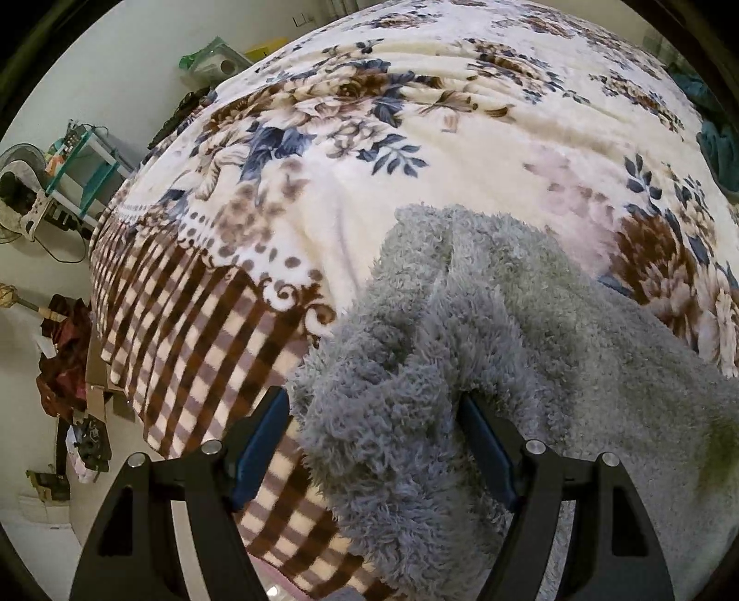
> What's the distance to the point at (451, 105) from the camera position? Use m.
0.219 m.
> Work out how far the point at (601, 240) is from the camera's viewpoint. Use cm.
15.5 cm.
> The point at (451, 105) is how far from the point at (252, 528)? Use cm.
39.0 cm.
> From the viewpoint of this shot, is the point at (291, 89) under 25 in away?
Yes.
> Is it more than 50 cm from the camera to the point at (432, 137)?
No.
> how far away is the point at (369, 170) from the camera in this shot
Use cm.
20.3 cm.
